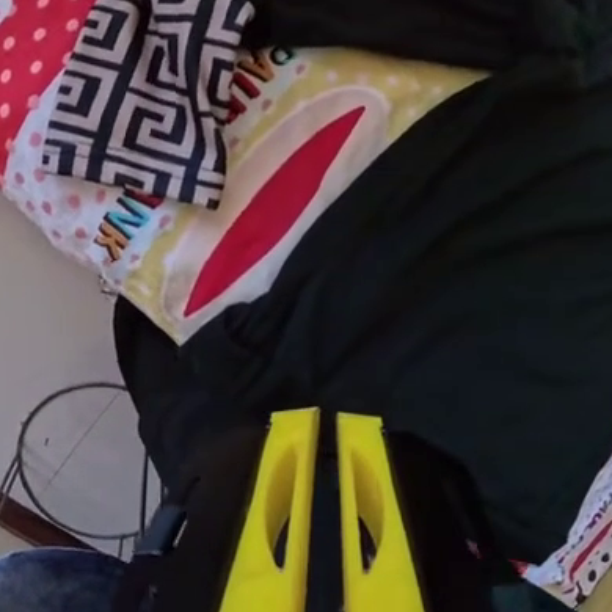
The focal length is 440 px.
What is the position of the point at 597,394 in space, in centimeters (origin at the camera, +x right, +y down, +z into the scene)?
(30.2, 7.7, 39.1)

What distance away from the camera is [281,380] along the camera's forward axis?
26.9cm

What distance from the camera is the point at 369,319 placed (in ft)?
0.92

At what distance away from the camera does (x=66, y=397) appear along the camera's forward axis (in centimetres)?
82.6

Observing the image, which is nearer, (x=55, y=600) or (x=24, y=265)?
(x=55, y=600)

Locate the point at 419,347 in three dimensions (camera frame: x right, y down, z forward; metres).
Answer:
(0.081, 0.028, 0.307)

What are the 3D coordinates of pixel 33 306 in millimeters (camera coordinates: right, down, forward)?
(-526, -25, 781)

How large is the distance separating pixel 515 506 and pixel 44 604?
0.54m

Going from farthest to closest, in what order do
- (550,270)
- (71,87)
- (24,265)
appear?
(24,265) → (550,270) → (71,87)

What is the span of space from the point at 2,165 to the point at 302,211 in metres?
0.19

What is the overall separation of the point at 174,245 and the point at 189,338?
0.194ft

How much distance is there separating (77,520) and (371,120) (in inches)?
39.97

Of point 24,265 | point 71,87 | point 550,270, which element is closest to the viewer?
point 71,87

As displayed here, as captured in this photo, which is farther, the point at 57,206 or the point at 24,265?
the point at 24,265

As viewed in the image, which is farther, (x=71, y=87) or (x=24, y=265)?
(x=24, y=265)

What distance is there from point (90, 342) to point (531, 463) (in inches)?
31.22

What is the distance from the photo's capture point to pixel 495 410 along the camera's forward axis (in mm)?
346

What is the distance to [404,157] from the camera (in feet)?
0.93

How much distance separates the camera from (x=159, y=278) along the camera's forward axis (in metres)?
0.27

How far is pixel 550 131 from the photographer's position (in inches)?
12.42

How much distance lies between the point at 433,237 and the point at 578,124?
0.18 metres

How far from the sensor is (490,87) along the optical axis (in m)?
0.28

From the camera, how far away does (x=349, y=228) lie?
27.7cm
